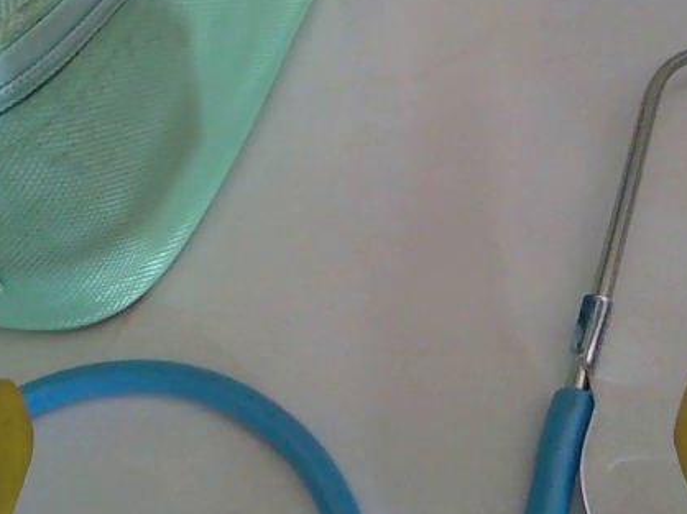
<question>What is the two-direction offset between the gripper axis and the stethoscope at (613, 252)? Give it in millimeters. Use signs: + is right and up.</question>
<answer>[71, -22]</answer>
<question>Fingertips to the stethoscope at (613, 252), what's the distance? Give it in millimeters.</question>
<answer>107</answer>
